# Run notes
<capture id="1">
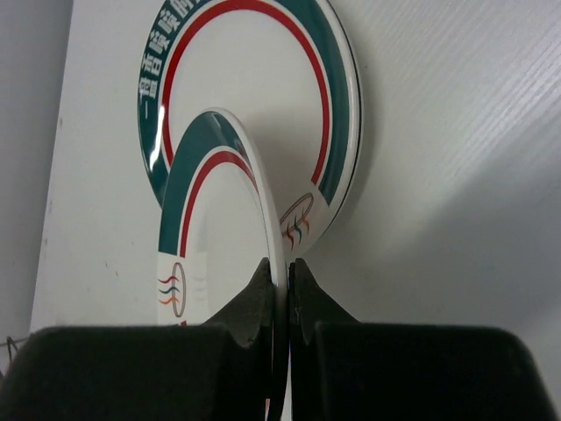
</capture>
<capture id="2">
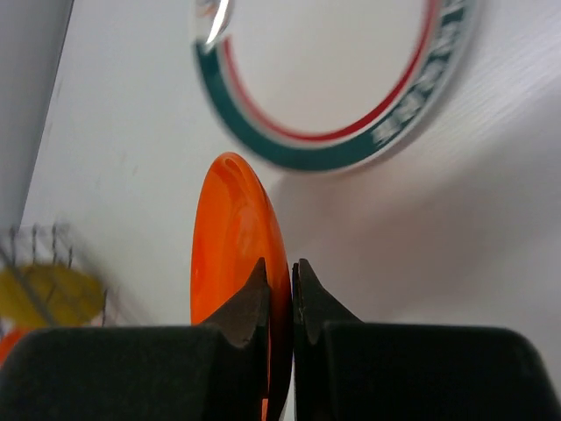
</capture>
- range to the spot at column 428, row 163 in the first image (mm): 177
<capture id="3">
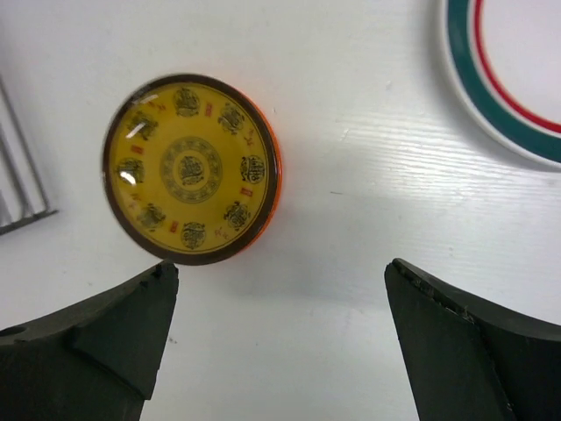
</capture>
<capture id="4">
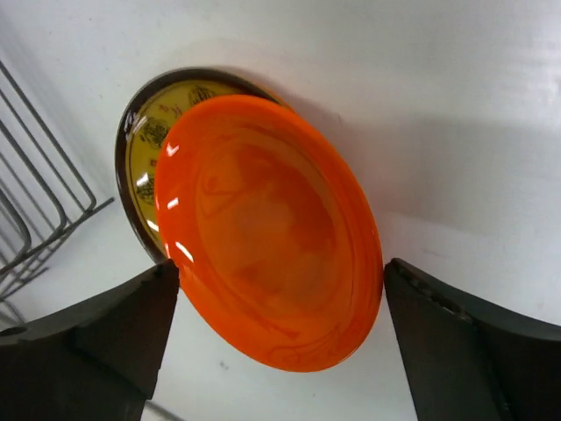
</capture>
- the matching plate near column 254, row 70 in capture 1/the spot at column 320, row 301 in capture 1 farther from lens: matching plate near column 254, row 70 in capture 1
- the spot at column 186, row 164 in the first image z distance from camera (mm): 221
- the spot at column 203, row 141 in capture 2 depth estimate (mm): 333
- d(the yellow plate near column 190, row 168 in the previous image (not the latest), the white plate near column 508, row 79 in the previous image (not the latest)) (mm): 238
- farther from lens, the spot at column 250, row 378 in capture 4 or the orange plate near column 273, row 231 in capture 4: spot at column 250, row 378 in capture 4
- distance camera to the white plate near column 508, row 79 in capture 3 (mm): 225
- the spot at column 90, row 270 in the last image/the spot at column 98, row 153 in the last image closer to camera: spot at column 98, row 153 in the last image
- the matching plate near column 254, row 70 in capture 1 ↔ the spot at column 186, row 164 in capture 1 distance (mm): 79
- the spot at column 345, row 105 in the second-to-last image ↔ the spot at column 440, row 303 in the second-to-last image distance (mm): 194
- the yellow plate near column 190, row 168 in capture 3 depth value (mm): 281
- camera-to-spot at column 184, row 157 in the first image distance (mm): 221
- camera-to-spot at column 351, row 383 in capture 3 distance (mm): 283
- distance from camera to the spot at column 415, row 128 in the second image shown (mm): 214
